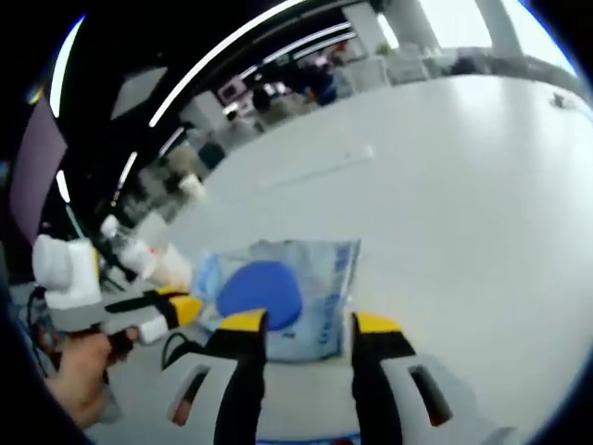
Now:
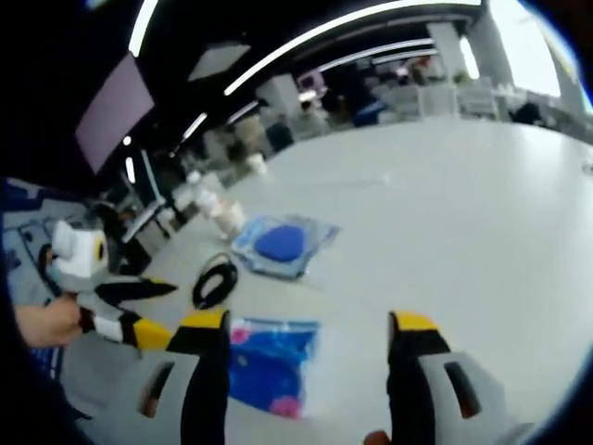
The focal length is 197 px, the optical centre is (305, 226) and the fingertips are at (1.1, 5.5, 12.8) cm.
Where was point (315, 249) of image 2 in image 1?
[337, 296]
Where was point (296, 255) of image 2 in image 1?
[296, 313]
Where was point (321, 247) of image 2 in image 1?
[345, 288]
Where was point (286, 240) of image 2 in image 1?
[266, 287]
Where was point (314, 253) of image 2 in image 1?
[341, 303]
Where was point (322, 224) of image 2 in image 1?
[316, 245]
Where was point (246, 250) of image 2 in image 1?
[207, 317]
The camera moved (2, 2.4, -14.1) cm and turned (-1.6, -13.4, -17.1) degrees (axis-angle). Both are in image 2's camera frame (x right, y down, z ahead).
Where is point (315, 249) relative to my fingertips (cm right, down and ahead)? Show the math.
Match in image 1: (337, 296)
Lens distortion: small
Without the rotation = (337, 296) rotated by (1.6, 13.4, 17.1) degrees = (363, 307)
Parallax in y = 307 − 249 = 58 px
Pixels from centre = 307 − 226 = 81 px
Depth = (focal length × move down − pixels from centre × move ahead) ÷ parallax = (197 × 2.4 − 81 × (-14.1)) ÷ 58 = (472.8 − (-1142.1)) ÷ 58 = 1614.9 ÷ 58 = 27.8 cm
Right of the camera ≈ 1.4 cm
Down from the camera ≈ 3.4 cm
From the fingertips = (right, down, depth) − fingertips = (1.4, 3.4, 27.8) − (1.1, 5.5, 12.8) = (0.3, -2.1, 15.0) cm
Between the fingers? no
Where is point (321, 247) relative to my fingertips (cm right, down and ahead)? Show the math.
Match in image 1: (345, 288)
Lens distortion: small
Without the rotation = (345, 288) rotated by (1.6, 13.4, 17.1) degrees = (374, 303)
Parallax in y = 303 − 247 = 56 px
Pixels from centre = 303 − 226 = 77 px
Depth = (focal length × move down − pixels from centre × move ahead) ÷ parallax = (197 × 2.4 − 77 × (-14.1)) ÷ 56 = (472.8 − (-1085.7)) ÷ 56 = 1558.5 ÷ 56 = 27.8 cm
Right of the camera ≈ 2.4 cm
Down from the camera ≈ 3.1 cm
From the fingertips = (right, down, depth) − fingertips = (2.4, 3.1, 27.8) − (1.1, 5.5, 12.8) = (1.3, -2.4, 15.0) cm
Between the fingers? no
